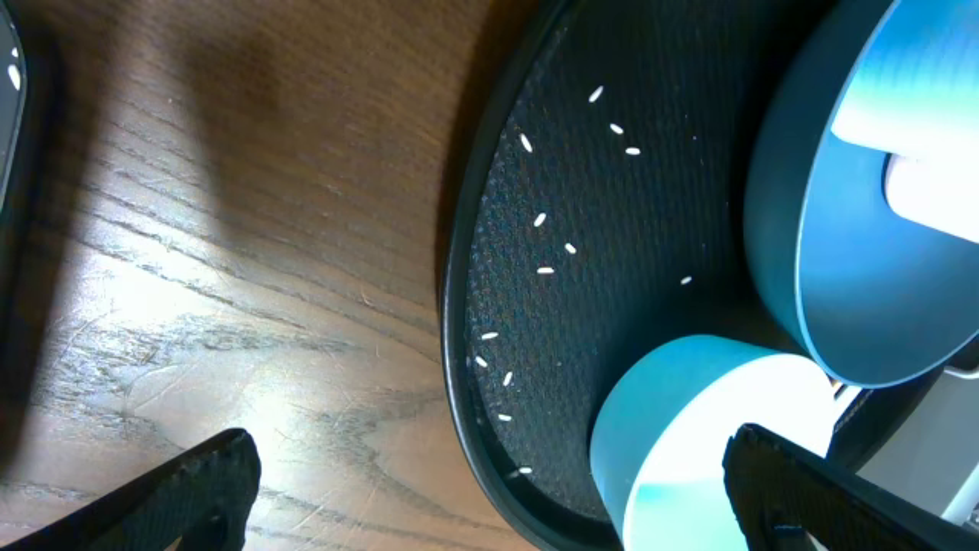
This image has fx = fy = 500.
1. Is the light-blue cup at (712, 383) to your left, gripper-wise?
no
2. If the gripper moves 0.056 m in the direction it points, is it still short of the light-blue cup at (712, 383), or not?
yes
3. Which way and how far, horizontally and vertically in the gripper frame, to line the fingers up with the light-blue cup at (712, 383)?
0.087 m to the right, 0.053 m down
